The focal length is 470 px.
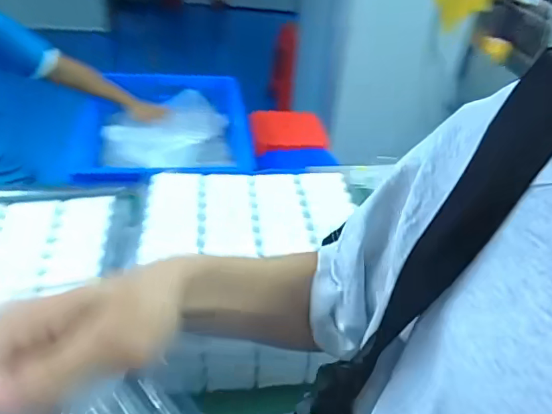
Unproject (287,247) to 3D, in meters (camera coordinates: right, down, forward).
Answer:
(0.017, 0.059, 0.684)

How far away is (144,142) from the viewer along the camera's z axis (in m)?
1.57

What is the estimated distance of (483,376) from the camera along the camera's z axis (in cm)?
21.2

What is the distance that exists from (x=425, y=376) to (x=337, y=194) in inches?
21.83

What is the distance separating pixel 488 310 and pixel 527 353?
0.03m

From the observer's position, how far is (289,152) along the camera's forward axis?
165.0cm

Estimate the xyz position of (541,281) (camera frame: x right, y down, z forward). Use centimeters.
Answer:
(11.1, 3.1, 19.1)

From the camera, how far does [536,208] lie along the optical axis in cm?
19.6

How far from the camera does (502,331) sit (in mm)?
204

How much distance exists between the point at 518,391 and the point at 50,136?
1515 mm

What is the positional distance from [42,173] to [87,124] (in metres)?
0.20

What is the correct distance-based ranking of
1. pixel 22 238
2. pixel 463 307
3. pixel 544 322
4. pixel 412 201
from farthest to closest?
1. pixel 22 238
2. pixel 412 201
3. pixel 463 307
4. pixel 544 322

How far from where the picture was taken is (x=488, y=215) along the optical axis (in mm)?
213

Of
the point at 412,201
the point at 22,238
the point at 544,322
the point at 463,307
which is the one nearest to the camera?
the point at 544,322

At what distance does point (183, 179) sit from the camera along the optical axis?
83.2 cm

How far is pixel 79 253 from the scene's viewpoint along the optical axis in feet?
2.31

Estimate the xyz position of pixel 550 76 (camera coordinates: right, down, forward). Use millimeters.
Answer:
(121, -58, 202)

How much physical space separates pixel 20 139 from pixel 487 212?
147.9 cm

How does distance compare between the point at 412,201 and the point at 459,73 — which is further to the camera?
the point at 459,73

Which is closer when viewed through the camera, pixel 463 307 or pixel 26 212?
pixel 463 307

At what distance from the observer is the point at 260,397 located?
29.57 inches

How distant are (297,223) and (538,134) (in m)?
0.53

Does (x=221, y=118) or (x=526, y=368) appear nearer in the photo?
(x=526, y=368)
